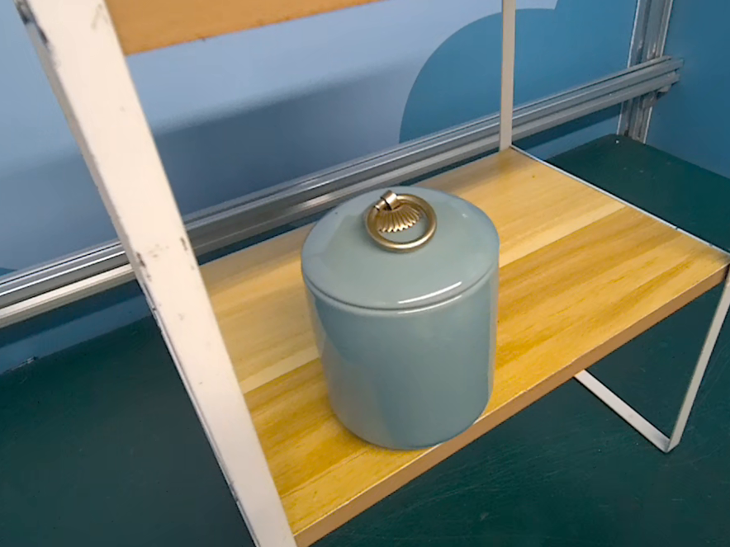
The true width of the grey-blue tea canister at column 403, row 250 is 66 millimeters.
